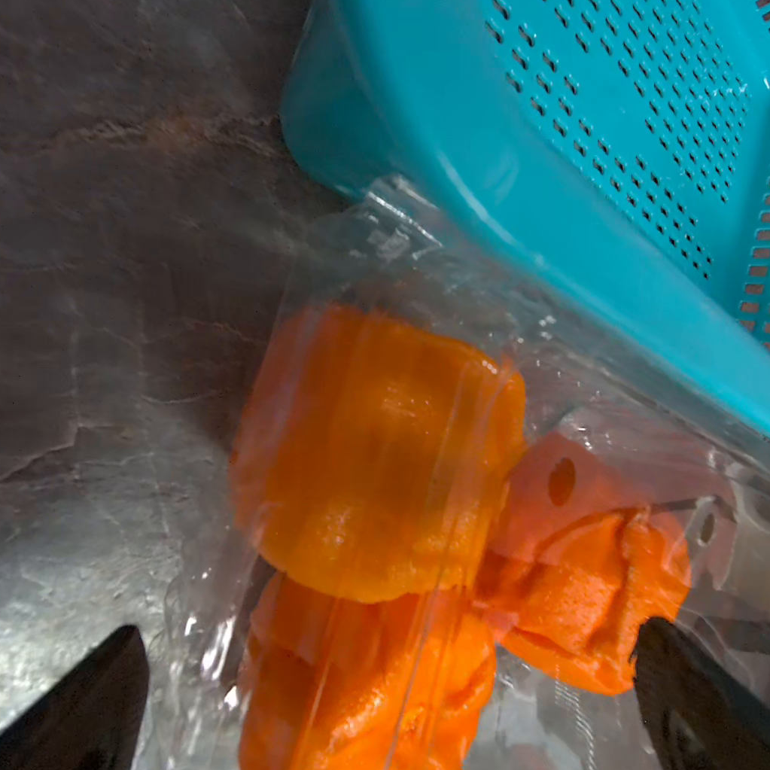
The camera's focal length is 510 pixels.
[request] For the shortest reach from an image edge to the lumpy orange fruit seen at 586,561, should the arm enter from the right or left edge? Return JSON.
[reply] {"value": "right"}
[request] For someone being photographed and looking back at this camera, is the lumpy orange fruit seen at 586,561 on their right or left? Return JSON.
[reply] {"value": "left"}
